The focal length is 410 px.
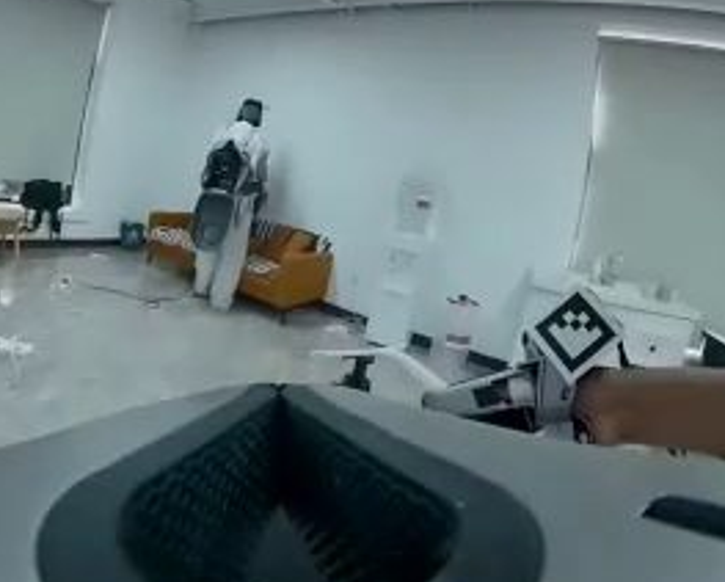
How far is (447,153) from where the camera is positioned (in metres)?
3.24

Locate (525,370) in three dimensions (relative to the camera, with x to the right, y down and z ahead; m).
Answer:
(0.151, 0.077, 0.394)

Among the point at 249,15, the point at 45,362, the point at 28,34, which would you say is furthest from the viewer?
the point at 249,15

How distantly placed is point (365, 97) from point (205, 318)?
7.626ft

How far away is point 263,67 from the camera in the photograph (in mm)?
3743

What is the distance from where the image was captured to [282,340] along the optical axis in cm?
302.7

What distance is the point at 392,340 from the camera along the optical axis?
333.2 centimetres

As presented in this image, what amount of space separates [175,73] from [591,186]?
177.07 inches

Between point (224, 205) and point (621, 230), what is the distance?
118.75 inches

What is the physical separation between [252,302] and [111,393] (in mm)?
1920

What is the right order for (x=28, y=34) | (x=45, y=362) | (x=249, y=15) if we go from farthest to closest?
(x=249, y=15)
(x=28, y=34)
(x=45, y=362)

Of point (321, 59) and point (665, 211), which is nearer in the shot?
point (665, 211)

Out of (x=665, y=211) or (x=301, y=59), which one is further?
(x=301, y=59)

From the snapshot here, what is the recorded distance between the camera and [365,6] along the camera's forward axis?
127.68 inches

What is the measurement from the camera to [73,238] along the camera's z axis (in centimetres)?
379.0

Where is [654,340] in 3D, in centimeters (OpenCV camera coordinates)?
(179.0, 37.8, 242.9)

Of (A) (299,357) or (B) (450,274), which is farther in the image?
(B) (450,274)

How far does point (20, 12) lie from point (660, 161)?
5597 mm

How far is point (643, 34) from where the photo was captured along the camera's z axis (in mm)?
2545

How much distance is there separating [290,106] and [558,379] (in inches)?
153.73

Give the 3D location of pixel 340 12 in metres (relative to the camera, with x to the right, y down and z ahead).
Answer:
(-0.137, -2.609, 3.338)

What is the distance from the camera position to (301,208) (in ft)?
12.60

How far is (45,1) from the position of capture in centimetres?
255.2
